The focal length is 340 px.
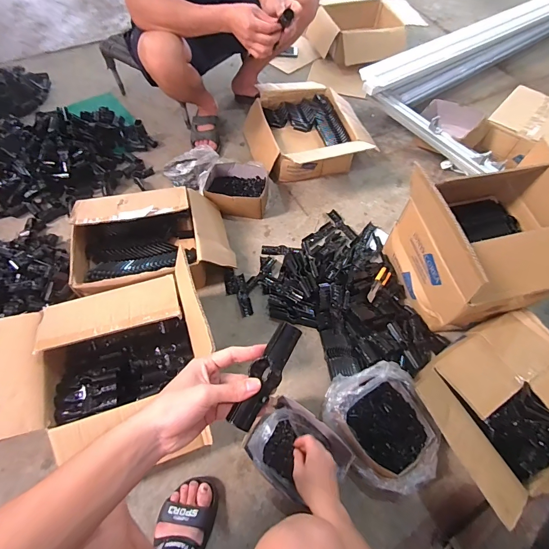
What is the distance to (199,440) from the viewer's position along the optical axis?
0.739 metres

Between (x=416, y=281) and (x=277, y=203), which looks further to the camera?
(x=277, y=203)

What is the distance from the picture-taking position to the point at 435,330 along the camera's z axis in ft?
3.063

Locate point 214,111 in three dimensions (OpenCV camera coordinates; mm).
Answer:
(-224, -612, 1295)

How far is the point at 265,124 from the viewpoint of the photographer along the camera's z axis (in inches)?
46.88

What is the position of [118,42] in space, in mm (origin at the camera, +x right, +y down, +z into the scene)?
(-589, -873, 1300)

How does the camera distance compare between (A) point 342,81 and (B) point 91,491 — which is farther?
(A) point 342,81

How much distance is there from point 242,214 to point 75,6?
169.1cm

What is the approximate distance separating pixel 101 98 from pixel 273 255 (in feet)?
3.454

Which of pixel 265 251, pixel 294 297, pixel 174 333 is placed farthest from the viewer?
pixel 265 251

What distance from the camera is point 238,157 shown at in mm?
1297

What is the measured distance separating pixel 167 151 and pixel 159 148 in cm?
3.2

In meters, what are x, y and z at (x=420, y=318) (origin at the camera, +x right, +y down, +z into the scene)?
(0.402, 0.122, 0.948)

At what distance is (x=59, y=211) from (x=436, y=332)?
119.5 cm

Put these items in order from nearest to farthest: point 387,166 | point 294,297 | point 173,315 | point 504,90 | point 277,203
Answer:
point 173,315, point 294,297, point 277,203, point 387,166, point 504,90

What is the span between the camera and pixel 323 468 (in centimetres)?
62.6

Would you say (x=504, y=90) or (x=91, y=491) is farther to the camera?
(x=504, y=90)

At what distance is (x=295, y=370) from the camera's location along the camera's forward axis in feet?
2.989

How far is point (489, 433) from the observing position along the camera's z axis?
732 millimetres

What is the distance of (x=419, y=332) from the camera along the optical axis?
93.0cm

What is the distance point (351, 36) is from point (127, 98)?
1.001 meters

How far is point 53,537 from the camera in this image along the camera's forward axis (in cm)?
31.7

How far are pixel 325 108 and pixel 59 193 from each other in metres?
0.971
